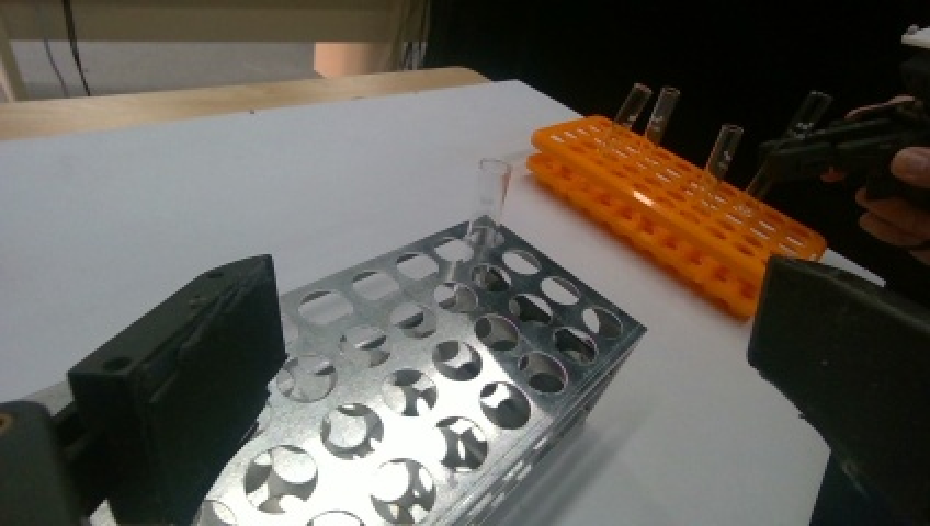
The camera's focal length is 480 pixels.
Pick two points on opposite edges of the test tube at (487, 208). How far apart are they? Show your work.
Physical size ≈ 4.3 cm
Opposite edges: (481, 245), (496, 160)
Size in the image = √((496 − 481)² + (245 − 160)²) = 86 px
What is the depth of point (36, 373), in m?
0.21
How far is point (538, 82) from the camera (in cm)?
139.4
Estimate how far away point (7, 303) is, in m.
0.23
